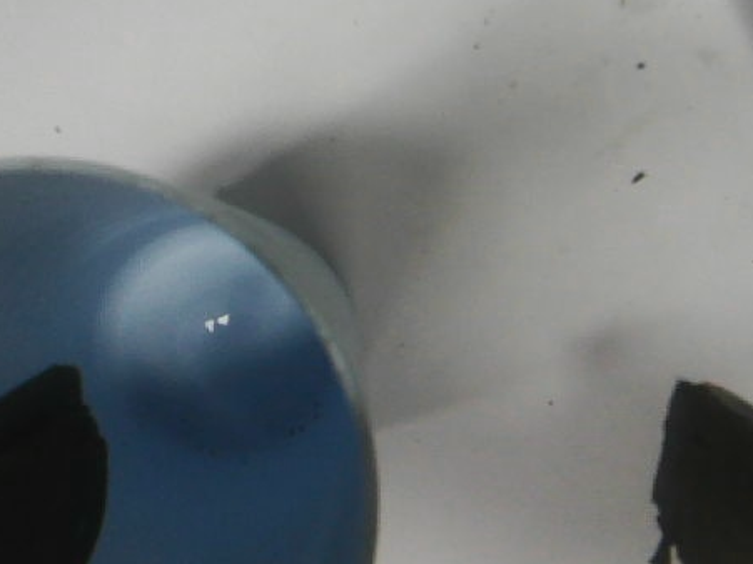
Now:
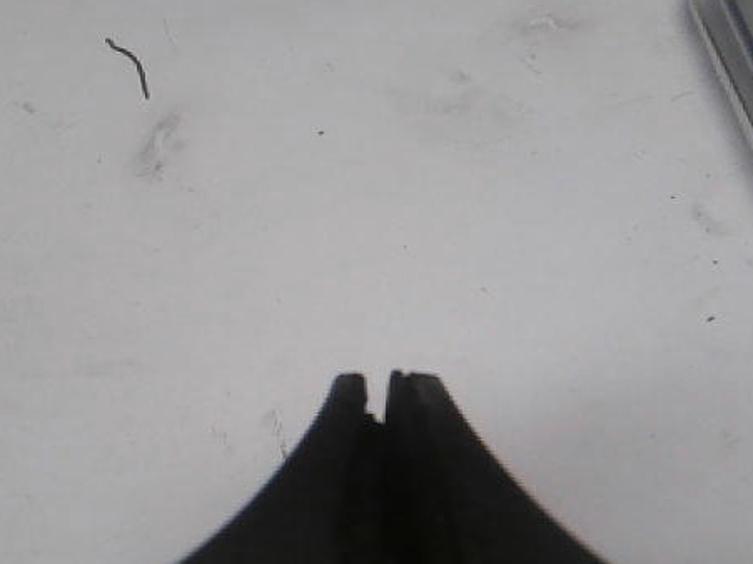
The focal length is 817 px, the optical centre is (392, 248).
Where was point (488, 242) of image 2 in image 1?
[211, 99]
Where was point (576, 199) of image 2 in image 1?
out of view
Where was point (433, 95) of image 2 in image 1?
out of view
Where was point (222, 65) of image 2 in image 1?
out of view
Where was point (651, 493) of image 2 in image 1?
[551, 510]
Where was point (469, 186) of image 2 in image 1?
out of view
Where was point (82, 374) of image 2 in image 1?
out of view
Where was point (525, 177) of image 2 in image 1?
out of view
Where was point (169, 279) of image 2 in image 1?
out of view
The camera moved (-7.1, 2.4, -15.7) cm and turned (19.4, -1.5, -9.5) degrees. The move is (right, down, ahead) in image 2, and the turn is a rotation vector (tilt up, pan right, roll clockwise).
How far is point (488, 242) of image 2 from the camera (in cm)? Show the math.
Match in image 1: (211, 99)
Lens distortion: small
Corrected for the turn = (211, 99) rotated by (-19.4, 1.5, 9.5) degrees = (239, 351)
Disparity in x = 239 - 488 = -249 px
Pixels from centre = 239 - 392 = -153 px
Depth = (focal length * move right - pixels from centre * move ahead) / disparity = (817 * (-7.1) - (-153) * (-15.7)) / (-249) = (-5800.7 - 2402.1) / (-249) = -8202.8 / (-249) = 32.9 cm
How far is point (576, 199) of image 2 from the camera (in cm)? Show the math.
Match in image 1: out of view, so can't triangulate
Depth by eye: about 33.2 cm
